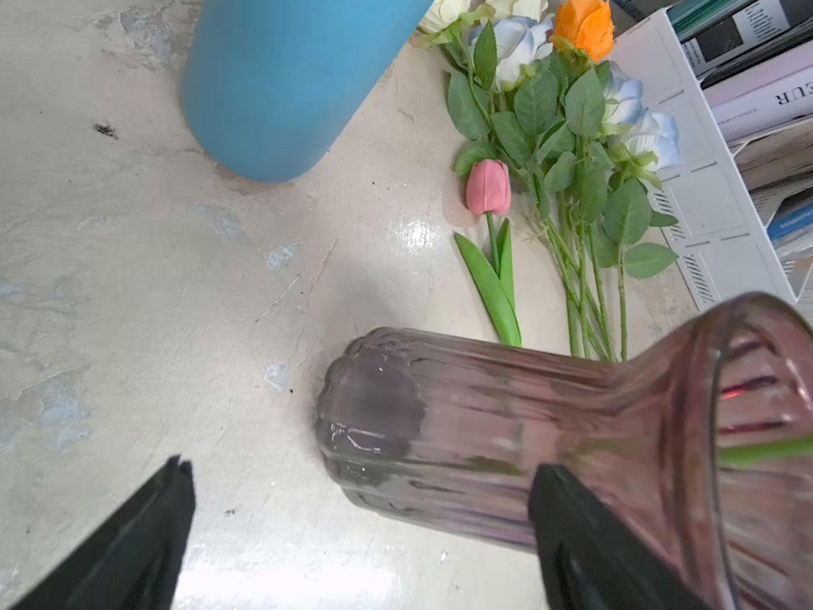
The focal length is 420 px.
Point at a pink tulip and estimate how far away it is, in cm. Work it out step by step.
Pixel: (487, 184)
Edges: (488, 160), (488, 212)
Apparent span = 212 - 160 = 52 px
True span ≈ 4.0 cm
Distance from the camera = focal length * true span / apparent span = 420 * 4.0 / 52 = 32.3 cm
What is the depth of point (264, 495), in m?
0.237
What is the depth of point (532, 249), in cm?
38.8
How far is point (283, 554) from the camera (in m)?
0.235
